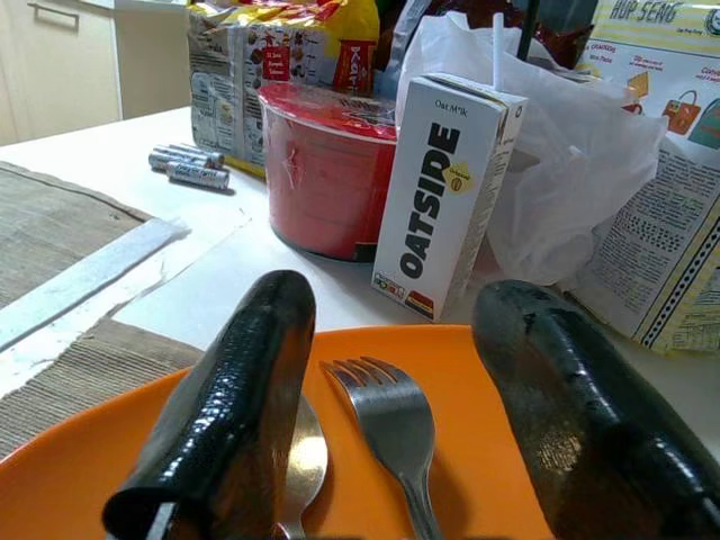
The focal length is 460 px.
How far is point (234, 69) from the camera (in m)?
0.341
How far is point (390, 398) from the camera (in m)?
0.155
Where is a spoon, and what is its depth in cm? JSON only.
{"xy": [300, 455], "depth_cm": 13.9}
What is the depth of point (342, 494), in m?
0.134
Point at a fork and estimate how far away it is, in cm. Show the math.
Pixel: (389, 421)
Edges: (374, 456), (435, 423)
Apparent size = √((435 − 374)² + (456 − 423)²) = 69 px
True size ≈ 2.3 cm
Depth = focal length × true size / apparent size = 460 × 2.3 / 69 = 15.3 cm
